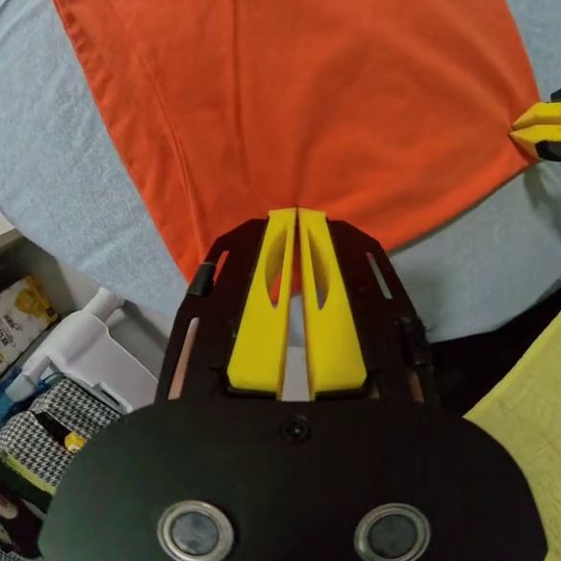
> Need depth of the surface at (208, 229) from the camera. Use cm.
The camera is 18.9 centimeters from the surface at (208, 229).
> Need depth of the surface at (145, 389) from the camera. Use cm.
The camera is 116.1 centimeters from the surface at (145, 389).
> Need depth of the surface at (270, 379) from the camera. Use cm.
The camera is 6.8 centimeters from the surface at (270, 379).
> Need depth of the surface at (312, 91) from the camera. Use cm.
The camera is 15.7 centimeters from the surface at (312, 91).
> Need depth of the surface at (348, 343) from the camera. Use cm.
The camera is 7.4 centimeters from the surface at (348, 343).
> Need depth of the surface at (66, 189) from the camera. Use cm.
The camera is 19.9 centimeters from the surface at (66, 189).
